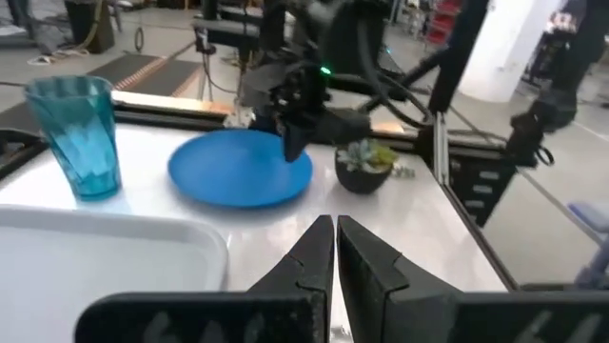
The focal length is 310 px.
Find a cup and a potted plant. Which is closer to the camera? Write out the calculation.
Cup: pixel (68, 99), depth ≈ 36.6 cm
Potted plant: pixel (364, 160), depth ≈ 49.9 cm
Depths: 36.6 < 49.9
Closer to the camera: cup
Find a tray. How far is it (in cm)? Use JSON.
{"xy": [79, 256], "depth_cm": 35.7}
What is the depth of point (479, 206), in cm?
79.2
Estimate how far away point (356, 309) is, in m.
0.079
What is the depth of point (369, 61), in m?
0.277
